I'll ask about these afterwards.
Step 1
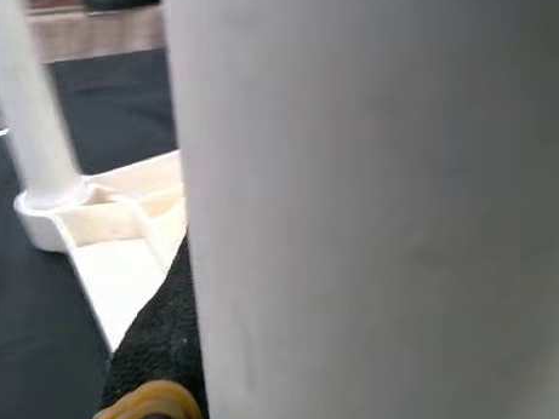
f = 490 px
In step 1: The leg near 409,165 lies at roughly 2 in from the camera.
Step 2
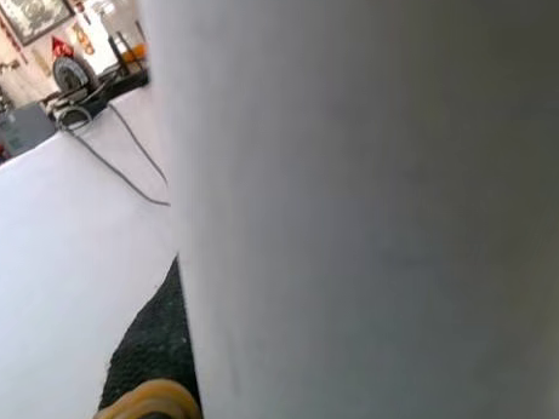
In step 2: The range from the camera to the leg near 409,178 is 2 in.
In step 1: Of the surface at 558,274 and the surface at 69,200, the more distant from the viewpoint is the surface at 69,200.
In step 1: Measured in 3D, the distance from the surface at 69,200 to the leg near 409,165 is 12 in.
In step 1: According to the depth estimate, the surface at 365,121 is 2 in from the camera.
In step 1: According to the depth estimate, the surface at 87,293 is 11 in from the camera.
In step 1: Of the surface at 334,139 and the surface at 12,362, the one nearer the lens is the surface at 334,139.
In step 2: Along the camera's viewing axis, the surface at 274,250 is 2 in out.
